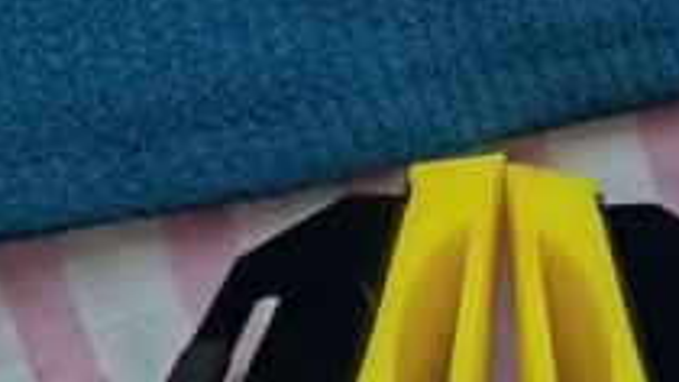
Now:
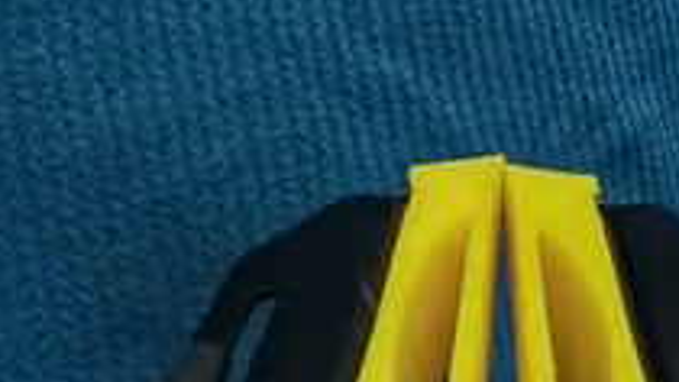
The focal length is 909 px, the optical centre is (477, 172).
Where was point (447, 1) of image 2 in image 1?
out of view
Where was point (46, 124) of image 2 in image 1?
out of view
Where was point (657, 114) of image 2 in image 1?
out of view
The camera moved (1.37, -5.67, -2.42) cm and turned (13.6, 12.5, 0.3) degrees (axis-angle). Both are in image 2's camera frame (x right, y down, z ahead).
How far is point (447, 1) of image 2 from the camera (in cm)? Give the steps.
Same point in image 1: out of view, so can't triangulate
Estimated depth ~ 26.6 cm
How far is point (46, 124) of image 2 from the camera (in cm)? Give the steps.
Same point in image 1: out of view, so can't triangulate
Estimated depth ~ 20.3 cm
